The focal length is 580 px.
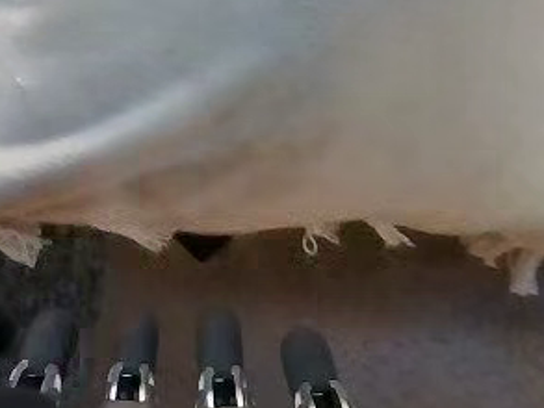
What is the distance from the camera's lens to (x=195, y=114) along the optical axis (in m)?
0.172

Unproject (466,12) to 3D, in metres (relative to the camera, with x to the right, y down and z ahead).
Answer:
(0.061, -0.063, 0.209)

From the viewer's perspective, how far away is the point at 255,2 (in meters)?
0.165

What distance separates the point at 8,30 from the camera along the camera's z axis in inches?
6.23

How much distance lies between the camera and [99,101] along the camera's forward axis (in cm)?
16.2

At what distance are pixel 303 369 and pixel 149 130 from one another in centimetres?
8.0

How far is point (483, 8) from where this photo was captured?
0.212 m

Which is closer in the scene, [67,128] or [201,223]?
[67,128]

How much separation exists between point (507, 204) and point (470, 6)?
0.113 m

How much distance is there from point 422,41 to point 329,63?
0.036 metres

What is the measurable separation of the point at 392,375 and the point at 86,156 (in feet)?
1.189

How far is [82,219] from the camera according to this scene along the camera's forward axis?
198 millimetres

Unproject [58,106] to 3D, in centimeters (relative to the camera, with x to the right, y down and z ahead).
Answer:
(-6.2, -2.9, 16.1)

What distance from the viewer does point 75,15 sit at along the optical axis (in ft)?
0.508

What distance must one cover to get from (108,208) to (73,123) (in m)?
0.041

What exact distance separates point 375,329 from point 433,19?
31.2cm

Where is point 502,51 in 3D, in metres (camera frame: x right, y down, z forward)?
(0.078, -0.054, 0.228)

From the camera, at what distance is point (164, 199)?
7.84 inches

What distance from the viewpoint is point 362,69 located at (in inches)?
7.80
